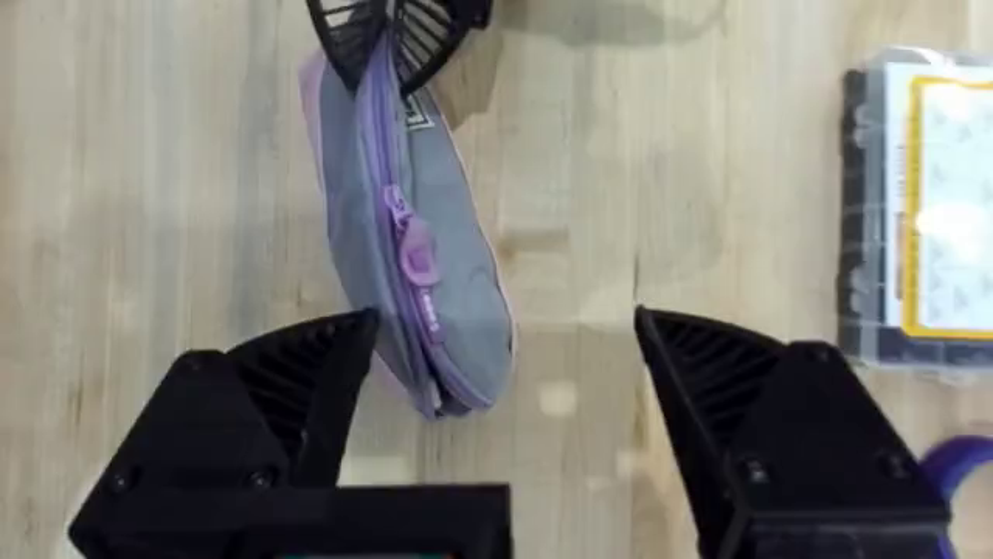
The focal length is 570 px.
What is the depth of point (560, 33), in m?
0.366
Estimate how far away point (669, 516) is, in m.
0.367
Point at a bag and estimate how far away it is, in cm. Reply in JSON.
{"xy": [411, 253], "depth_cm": 25.6}
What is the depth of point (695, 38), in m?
0.373
